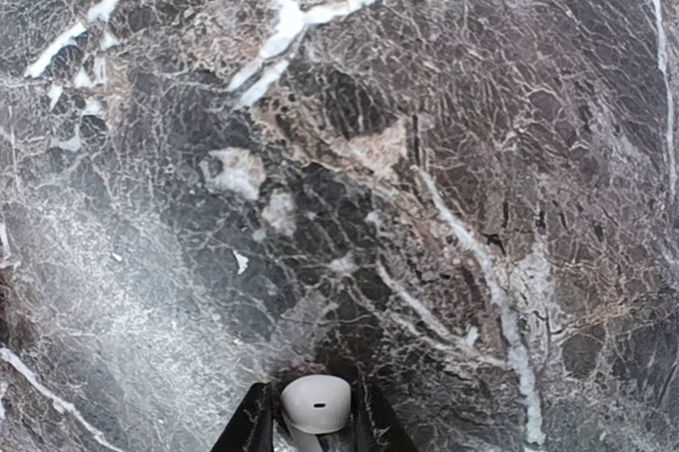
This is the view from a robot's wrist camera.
1. I need the distance between the fingertips and the earbud at (316, 401). Reply in plain English.
The gap from the gripper tips to the earbud at (316, 401) is around 0.3 inches.
